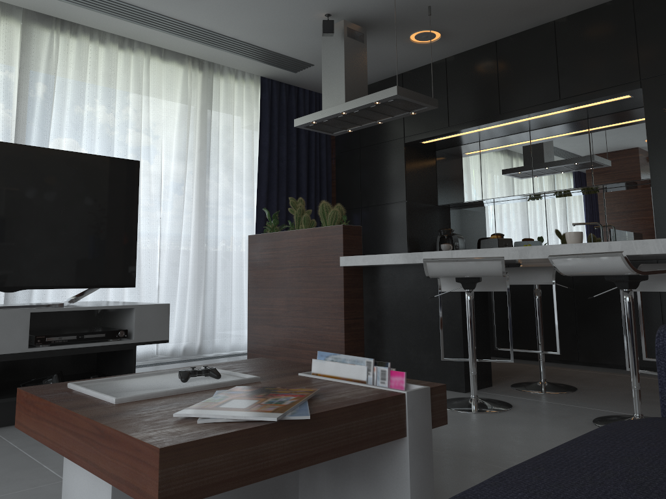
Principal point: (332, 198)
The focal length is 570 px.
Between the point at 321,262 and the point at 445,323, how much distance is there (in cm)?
93

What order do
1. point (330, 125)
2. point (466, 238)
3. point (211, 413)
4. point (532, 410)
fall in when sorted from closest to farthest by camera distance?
point (211, 413), point (532, 410), point (330, 125), point (466, 238)

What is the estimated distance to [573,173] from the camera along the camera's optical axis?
4630mm

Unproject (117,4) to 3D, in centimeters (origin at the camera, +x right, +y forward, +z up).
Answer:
(-151, 402, 136)

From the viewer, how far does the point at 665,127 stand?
373 cm

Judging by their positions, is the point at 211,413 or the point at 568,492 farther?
the point at 211,413

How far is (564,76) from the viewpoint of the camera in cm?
426

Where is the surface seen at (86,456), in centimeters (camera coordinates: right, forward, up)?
(-50, 116, -52)

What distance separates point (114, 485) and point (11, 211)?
208cm

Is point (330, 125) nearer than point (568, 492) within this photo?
No

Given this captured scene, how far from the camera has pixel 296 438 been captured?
1.14m

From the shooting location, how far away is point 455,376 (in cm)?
315

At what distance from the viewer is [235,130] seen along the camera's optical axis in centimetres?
535

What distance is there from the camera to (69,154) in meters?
2.95

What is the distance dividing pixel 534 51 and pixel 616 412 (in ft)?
9.23

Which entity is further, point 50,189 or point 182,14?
point 182,14

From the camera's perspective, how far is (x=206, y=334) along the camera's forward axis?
486 centimetres

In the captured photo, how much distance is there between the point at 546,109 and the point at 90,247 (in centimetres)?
331

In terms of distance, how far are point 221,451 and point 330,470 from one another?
62cm

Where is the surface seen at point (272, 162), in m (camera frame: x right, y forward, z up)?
(-0.58, 5.50, 0.34)

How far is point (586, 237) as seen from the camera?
15.4 feet

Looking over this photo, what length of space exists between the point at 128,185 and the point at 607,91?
3.24 m

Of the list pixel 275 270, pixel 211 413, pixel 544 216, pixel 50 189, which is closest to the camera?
pixel 211 413
